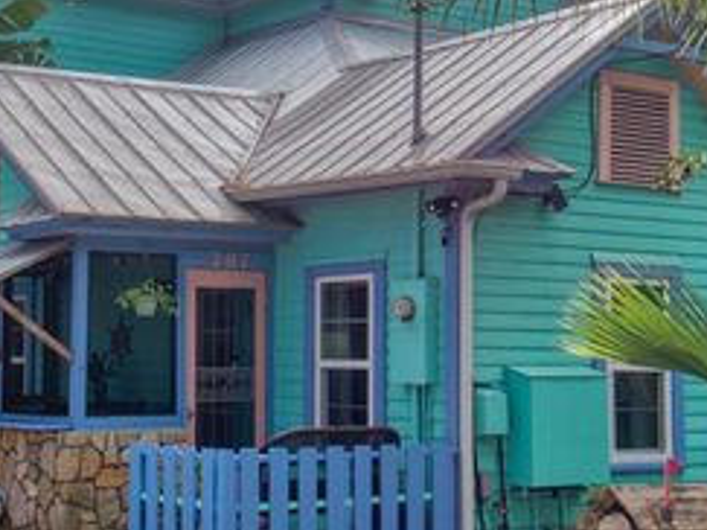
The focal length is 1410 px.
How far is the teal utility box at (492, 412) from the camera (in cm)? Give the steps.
Endpoints: (491, 387), (492, 437)
True size ≈ 39.1 cm
Apparent size = √((492 − 491)² + (437 − 387)²) = 50 px
Depth = focal length × true size / apparent size = 1410 × 39.1 / 50 = 1102.6 cm
